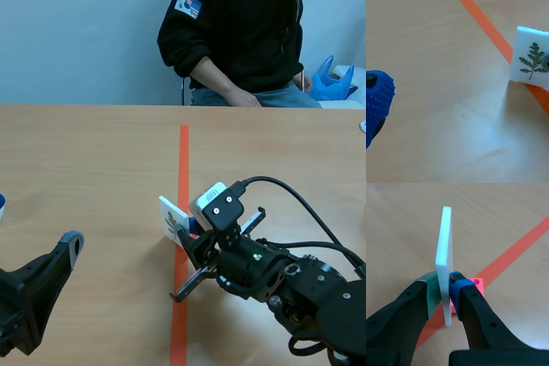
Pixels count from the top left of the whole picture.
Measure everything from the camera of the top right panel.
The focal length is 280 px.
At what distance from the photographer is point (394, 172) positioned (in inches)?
11.39

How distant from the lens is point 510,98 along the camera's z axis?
1.093 ft

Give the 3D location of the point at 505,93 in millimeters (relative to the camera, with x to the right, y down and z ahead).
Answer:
(60, 2, 338)

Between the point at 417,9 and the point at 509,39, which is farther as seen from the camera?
the point at 417,9

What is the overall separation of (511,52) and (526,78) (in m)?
0.06

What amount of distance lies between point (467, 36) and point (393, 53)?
106mm

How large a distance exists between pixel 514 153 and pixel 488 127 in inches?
1.58

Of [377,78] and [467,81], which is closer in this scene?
[377,78]

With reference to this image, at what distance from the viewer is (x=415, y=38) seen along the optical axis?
0.40 meters

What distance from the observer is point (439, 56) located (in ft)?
1.24

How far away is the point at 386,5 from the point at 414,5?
4.6 centimetres

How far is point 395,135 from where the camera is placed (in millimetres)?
312

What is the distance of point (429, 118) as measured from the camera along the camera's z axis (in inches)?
12.72

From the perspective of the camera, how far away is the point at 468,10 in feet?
1.42

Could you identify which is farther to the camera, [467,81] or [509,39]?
[509,39]

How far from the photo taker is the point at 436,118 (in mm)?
322

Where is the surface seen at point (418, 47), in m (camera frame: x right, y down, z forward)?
(-0.054, -0.062, 0.388)
